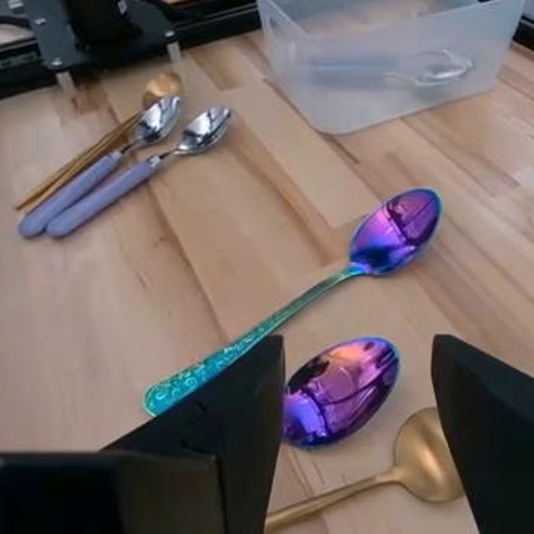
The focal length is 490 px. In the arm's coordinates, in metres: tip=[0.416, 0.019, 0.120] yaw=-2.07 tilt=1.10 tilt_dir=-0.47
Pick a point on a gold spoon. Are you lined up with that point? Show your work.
Gold spoon: at (398, 463)
Where the gripper would land, going straight down: (362, 516)
Error right in the picture ≈ 0.017 m
Error up in the picture ≈ 0.021 m
Picture right, in the arm's axes = (cos(yaw), sin(yaw)) = (cos(-2.07), sin(-2.07)) = (-0.479, -0.878)
Picture up, in the arm's axes = (-sin(yaw), cos(yaw)) = (0.878, -0.479)
Move = error right × picture right + error up × picture up = 0.017 × (-0.479, -0.878) + 0.021 × (0.878, -0.479) = (0.010, -0.025) m
Target = tip + move = (0.416, 0.019) + (0.010, -0.025) = (0.426, -0.006) m
Length of the move = √(0.010² + (-0.025)²) = 0.027 m
Lined up (within 0.02 m)? 0.027 ≥ 0.02, so no
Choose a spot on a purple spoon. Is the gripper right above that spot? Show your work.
Purple spoon: at (338, 389)
Where the gripper would land, going straight down: (362, 516)
Error right in the picture ≈ -0.008 m
Error up in the picture ≈ 0.047 m
Picture right, in the arm's axes = (cos(yaw), sin(yaw)) = (cos(-2.07), sin(-2.07)) = (-0.479, -0.878)
Picture up, in the arm's axes = (-sin(yaw), cos(yaw)) = (0.878, -0.479)
Move = error right × picture right + error up × picture up = -0.008 × (-0.479, -0.878) + 0.047 × (0.878, -0.479) = (0.045, -0.015) m
Target = tip + move = (0.416, 0.019) + (0.045, -0.015) = (0.461, 0.004) m
Length of the move = √(0.045² + (-0.015)²) = 0.047 m
Lined up (within 0.02 m)? 0.047 ≥ 0.02, so no
